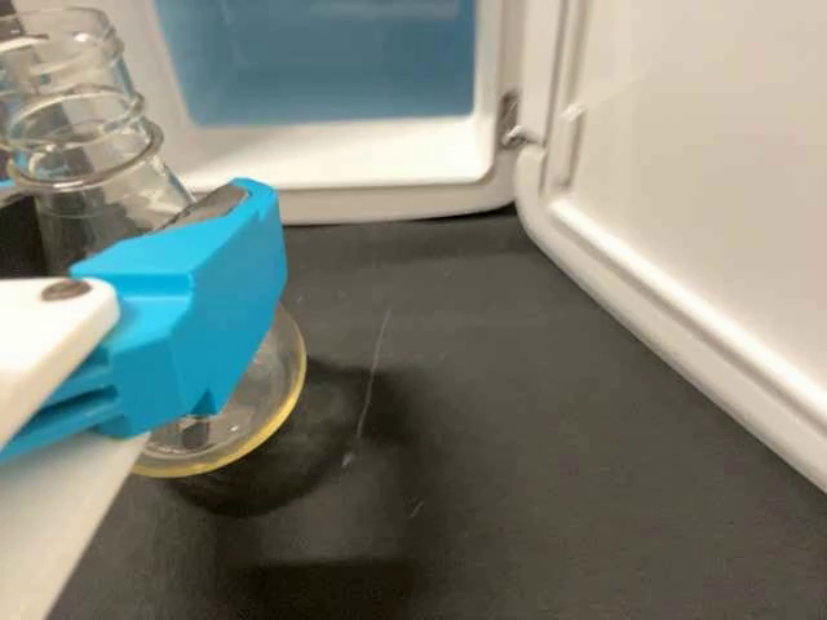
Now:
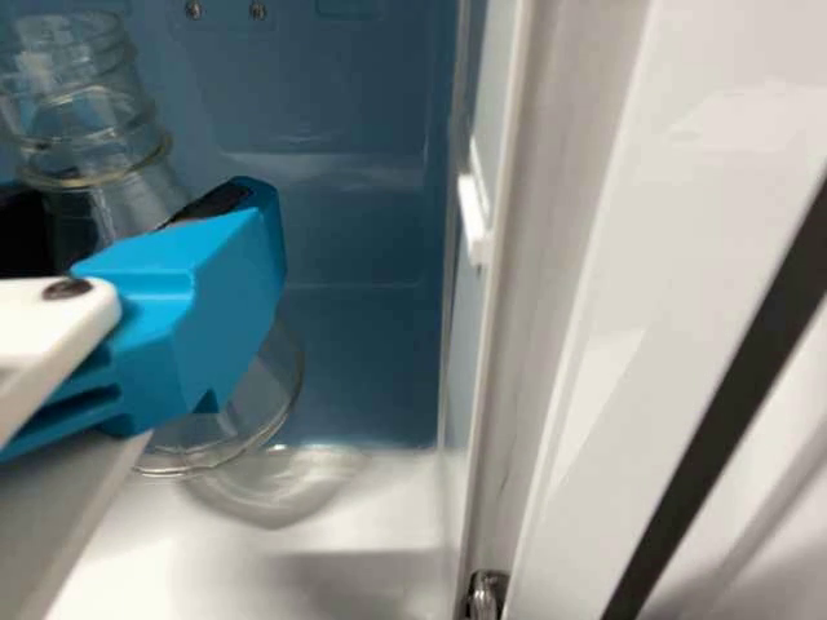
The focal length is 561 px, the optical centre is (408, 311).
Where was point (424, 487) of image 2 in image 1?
[469, 129]
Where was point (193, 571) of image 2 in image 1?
[327, 164]
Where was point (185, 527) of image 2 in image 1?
[317, 150]
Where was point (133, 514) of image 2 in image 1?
[282, 148]
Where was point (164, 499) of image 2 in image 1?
[300, 142]
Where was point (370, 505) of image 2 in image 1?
[434, 138]
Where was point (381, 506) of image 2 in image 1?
[442, 137]
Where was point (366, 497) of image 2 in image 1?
[431, 135]
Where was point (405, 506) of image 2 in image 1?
[457, 137]
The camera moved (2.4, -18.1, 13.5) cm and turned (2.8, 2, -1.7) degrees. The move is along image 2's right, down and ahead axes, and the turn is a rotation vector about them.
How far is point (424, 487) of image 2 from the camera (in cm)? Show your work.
In image 1: (469, 129)
Lens distortion: small
With the camera's turn undone = (469, 129) rotated by (-2.8, -2, 1.7) degrees = (453, 161)
Disparity in y = 161 - 487 = -326 px
Pixels from centre = 161 - 311 = -150 px
Depth = (focal length * move down - pixels from centre * move ahead) / disparity = (561 * (-18.1) - (-150) * 13.5) / (-326) = (-10154.1 - (-2025)) / (-326) = -8129.1 / (-326) = 24.9 cm
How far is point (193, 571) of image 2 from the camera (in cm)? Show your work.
In image 1: (327, 164)
Lens distortion: small
With the camera's turn undone = (327, 164) rotated by (-2.8, -2, 1.7) degrees = (312, 190)
Disparity in y = 190 - 571 = -381 px
Pixels from centre = 190 - 311 = -121 px
Depth = (focal length * move down - pixels from centre * move ahead) / disparity = (561 * (-18.1) - (-121) * 13.5) / (-381) = (-10154.1 - (-1633.5)) / (-381) = -8520.6 / (-381) = 22.4 cm
